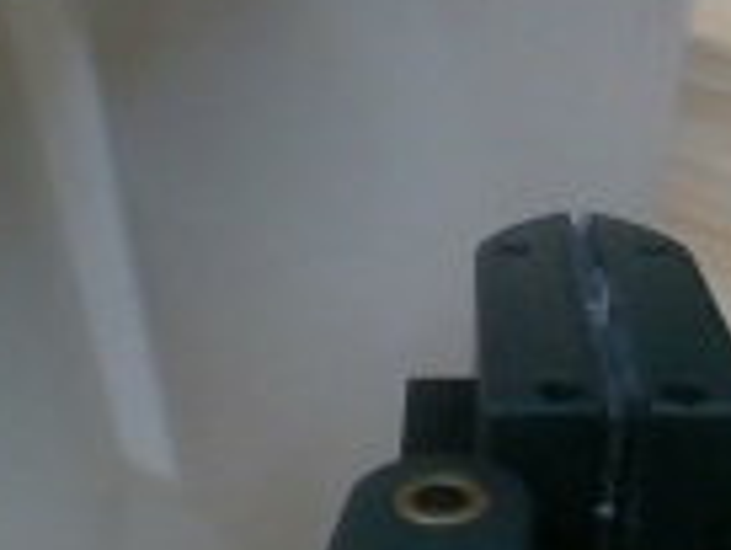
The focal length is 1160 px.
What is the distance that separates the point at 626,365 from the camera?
82mm

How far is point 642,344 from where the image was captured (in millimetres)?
84

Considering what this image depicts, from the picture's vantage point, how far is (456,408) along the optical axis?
9.2 centimetres

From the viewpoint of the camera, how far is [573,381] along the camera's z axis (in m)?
0.080

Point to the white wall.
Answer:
[130, 242]

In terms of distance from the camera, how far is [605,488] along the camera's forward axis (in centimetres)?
7.7

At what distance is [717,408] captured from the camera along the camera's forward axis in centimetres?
7.5
